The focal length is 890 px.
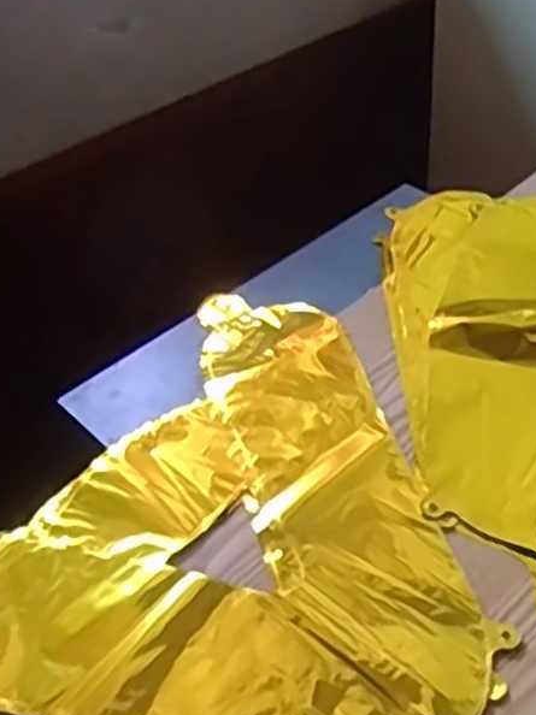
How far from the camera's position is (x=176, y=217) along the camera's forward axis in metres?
1.264

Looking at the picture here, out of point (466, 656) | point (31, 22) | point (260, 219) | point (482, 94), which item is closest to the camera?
point (466, 656)

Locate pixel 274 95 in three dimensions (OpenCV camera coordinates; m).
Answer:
(0.008, -0.367, 1.260)

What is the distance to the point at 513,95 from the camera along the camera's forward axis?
3.871 feet

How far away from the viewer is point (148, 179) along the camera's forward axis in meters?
1.196

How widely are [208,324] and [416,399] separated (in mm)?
194

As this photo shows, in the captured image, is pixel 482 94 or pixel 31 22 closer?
pixel 31 22

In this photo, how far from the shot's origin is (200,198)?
4.189 feet

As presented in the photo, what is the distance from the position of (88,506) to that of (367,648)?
202mm

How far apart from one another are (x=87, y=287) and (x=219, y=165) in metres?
0.257

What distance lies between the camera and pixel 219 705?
0.476m

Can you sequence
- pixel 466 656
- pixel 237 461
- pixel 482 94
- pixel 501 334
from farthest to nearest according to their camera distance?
1. pixel 482 94
2. pixel 501 334
3. pixel 237 461
4. pixel 466 656

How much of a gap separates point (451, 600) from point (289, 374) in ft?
0.713

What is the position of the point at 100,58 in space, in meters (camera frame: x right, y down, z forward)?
(-0.195, -0.347, 1.042)

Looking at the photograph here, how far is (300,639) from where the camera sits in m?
0.500

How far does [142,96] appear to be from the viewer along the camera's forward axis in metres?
1.118

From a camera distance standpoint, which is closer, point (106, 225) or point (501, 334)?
point (501, 334)

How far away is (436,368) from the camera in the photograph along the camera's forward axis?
2.147ft

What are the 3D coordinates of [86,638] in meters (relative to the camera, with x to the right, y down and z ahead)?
(-0.106, 0.163, 0.509)

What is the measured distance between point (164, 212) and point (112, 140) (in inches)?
6.10

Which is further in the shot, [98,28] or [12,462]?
[12,462]

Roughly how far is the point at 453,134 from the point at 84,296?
540 mm

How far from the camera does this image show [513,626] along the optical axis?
19.53 inches
